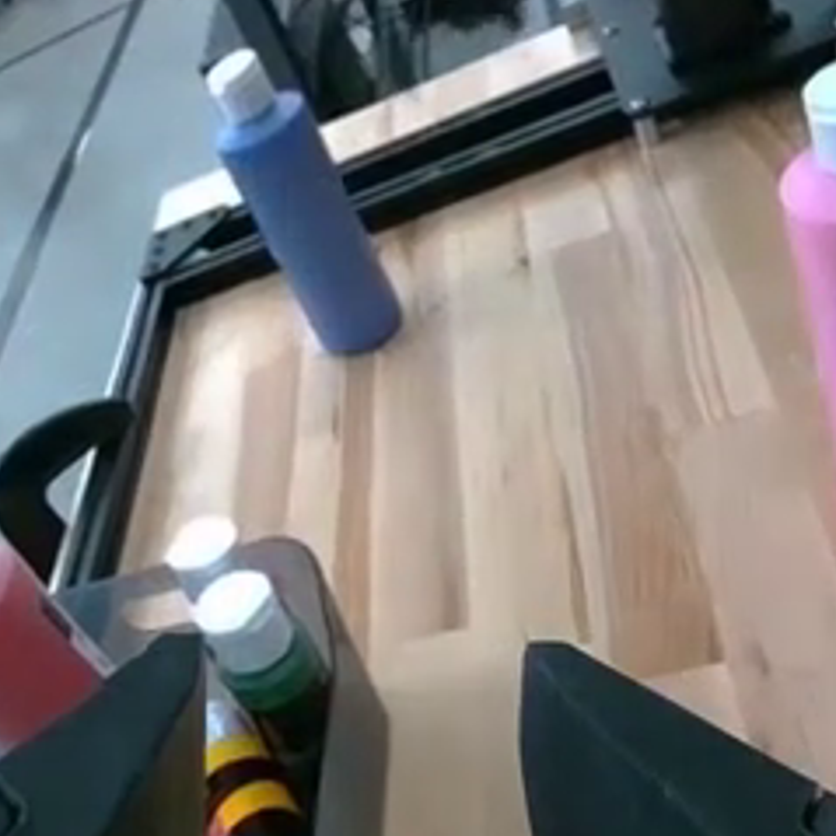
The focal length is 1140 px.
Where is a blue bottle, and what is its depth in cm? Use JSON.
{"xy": [278, 159], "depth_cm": 55.3}
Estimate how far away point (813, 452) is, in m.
0.43
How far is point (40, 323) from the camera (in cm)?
299.2
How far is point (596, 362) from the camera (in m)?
0.53
